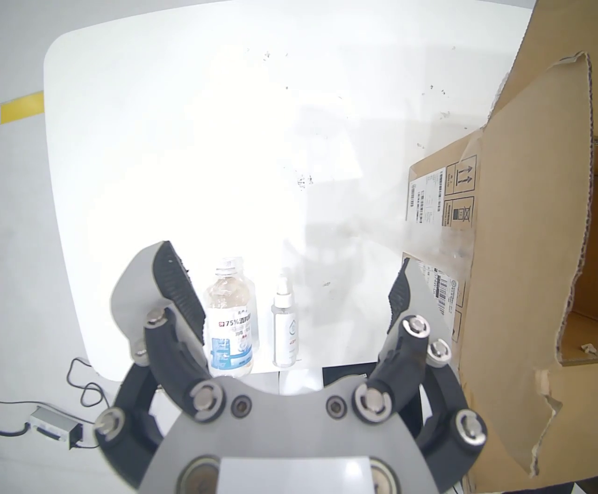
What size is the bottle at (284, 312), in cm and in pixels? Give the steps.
Actual size: about 14.4 cm
Opposite edges: (284, 274), (285, 367)
Size in pixels = sqrt((285 - 284)^2 + (367 - 274)^2) = 93 px
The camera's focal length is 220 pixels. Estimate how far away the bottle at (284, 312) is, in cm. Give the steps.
Distance from the camera = focal length * actual size / size in pixels = 220 * 14.4 / 93 = 34.1 cm
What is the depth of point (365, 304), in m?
0.371
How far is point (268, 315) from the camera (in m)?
0.369
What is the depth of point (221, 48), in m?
0.318
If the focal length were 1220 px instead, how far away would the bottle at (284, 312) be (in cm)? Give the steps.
Distance from the camera = focal length * actual size / size in pixels = 1220 * 14.4 / 93 = 188.9 cm
